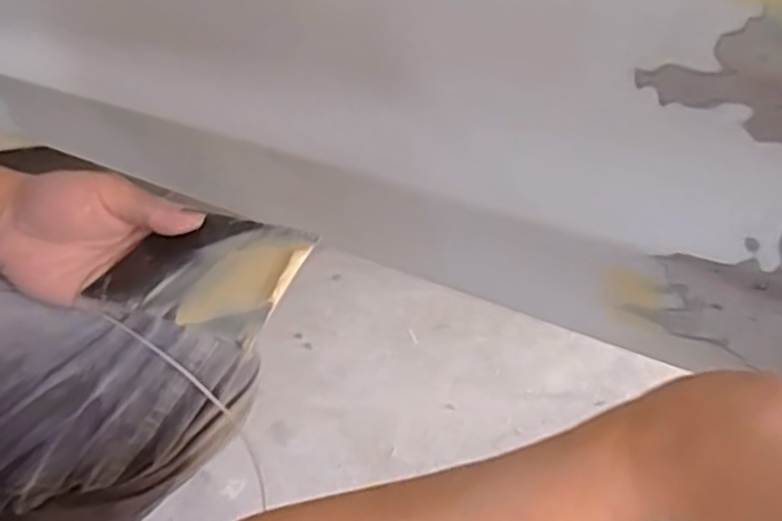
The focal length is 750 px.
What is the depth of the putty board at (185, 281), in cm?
41.8
